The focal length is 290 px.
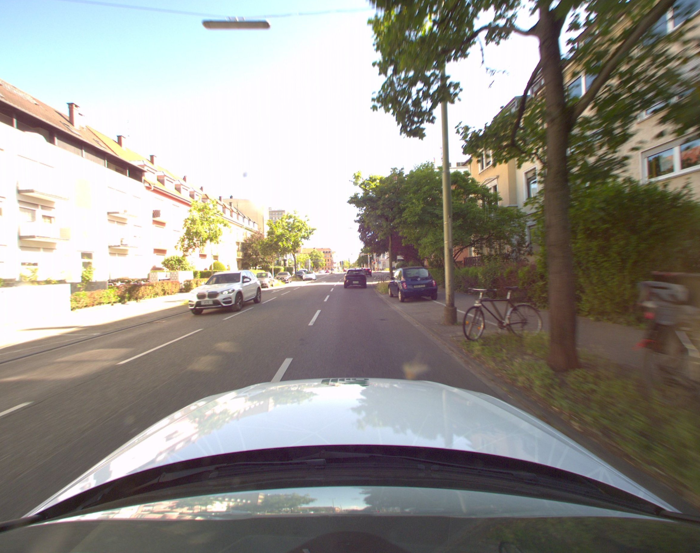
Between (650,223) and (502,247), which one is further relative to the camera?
(502,247)

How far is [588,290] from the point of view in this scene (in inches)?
284

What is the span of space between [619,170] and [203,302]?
38.2 feet

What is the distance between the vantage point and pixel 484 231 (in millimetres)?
17175

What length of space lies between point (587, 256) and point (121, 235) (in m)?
31.7

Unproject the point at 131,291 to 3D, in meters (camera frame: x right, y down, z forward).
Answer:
(-12.37, 0.83, 16.15)

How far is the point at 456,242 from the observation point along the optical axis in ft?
54.1

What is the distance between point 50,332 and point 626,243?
15172 mm

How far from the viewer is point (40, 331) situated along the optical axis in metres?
8.58

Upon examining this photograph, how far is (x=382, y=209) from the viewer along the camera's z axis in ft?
60.4

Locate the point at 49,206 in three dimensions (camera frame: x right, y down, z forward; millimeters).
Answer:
(-20079, -4643, 18732)

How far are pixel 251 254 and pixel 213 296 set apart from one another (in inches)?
1773

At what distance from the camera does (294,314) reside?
9867 millimetres

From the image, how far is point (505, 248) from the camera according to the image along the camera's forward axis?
20.7 metres

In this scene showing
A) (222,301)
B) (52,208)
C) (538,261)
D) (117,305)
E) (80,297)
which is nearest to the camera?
(538,261)

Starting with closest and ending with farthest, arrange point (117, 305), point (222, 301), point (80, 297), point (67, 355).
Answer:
point (67, 355)
point (222, 301)
point (80, 297)
point (117, 305)

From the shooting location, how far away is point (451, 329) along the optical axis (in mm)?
7069

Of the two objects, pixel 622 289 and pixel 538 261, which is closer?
pixel 622 289

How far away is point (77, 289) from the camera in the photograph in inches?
578

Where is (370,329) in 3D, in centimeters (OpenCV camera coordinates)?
(51, 131, 742)

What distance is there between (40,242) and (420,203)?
23956 mm

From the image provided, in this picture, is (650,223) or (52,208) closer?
(650,223)

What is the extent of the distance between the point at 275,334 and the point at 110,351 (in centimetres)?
337
